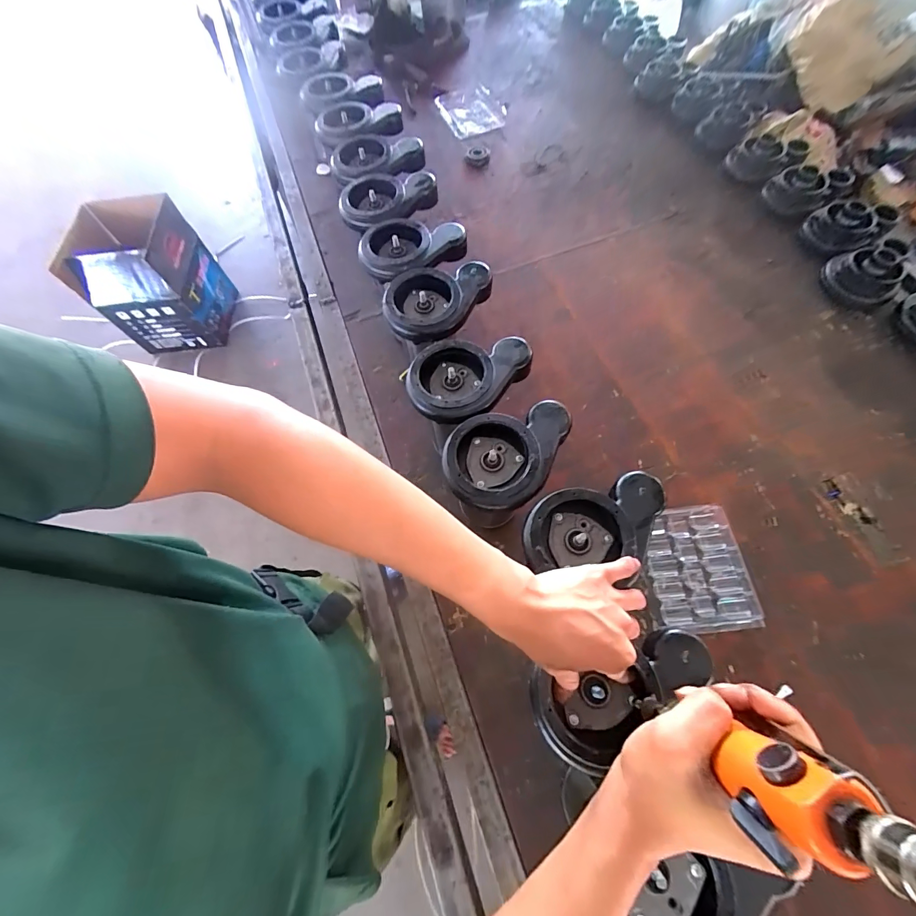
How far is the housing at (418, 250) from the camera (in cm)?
64.1
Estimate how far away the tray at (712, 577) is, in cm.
56.9
